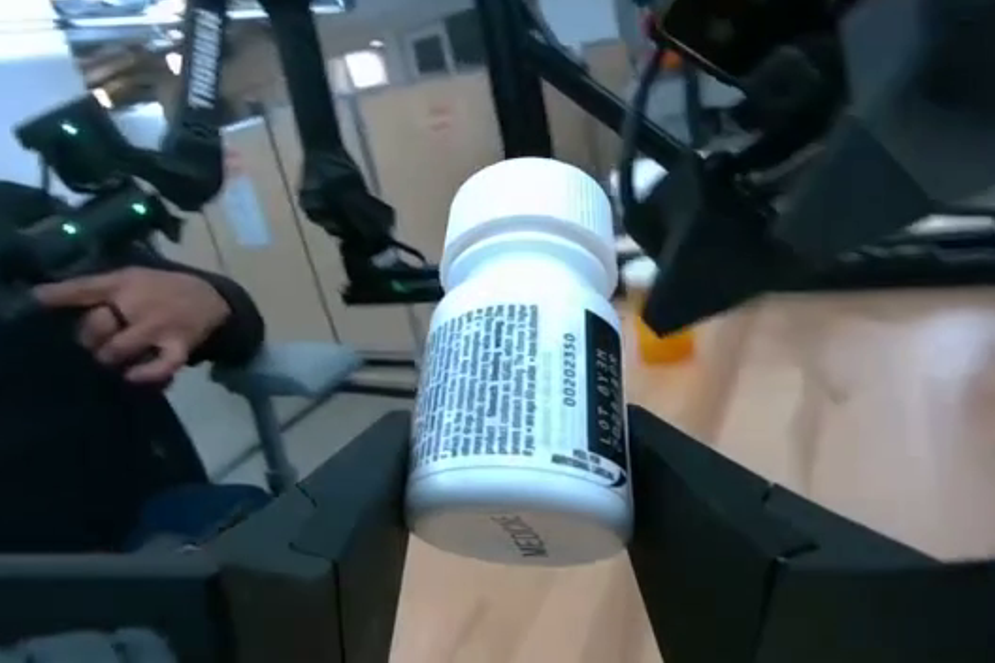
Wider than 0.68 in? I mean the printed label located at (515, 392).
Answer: Yes.
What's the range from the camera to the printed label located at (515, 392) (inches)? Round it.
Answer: 3 in.
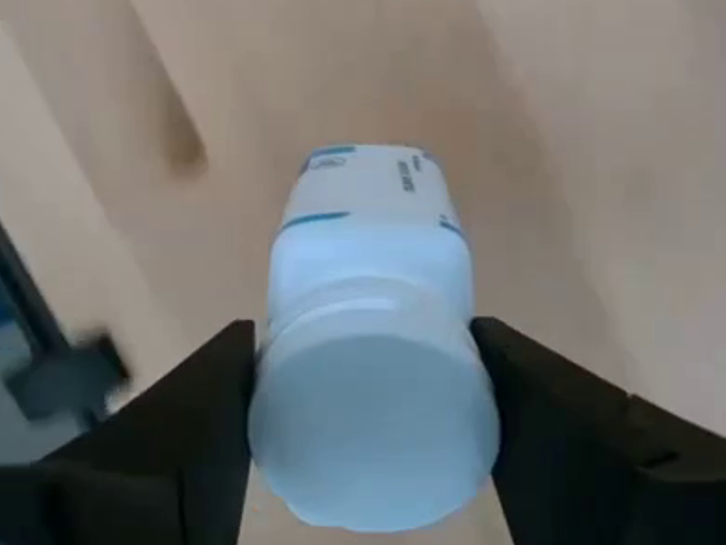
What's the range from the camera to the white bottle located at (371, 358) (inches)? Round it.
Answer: 3 in.
